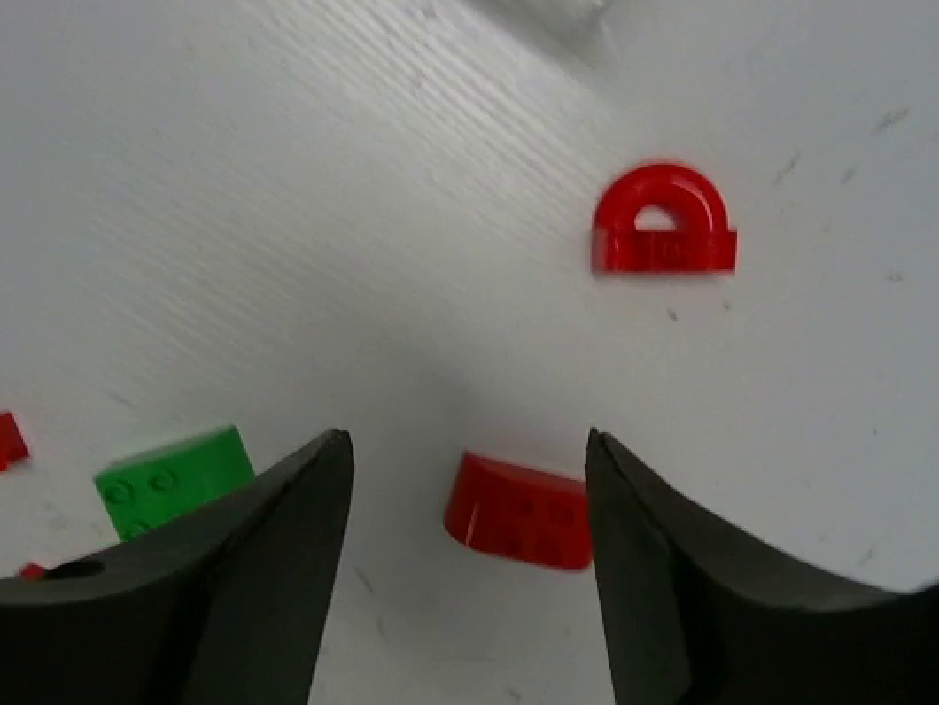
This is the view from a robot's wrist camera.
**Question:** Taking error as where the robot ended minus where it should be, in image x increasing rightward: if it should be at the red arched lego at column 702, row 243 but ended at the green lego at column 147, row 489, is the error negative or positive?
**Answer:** Negative.

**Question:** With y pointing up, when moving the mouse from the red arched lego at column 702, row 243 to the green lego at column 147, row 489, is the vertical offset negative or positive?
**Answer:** Negative.

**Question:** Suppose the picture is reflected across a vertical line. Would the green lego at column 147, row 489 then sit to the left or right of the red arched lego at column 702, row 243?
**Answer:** Right.

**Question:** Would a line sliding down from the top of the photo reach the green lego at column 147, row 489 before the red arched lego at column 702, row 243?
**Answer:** No.

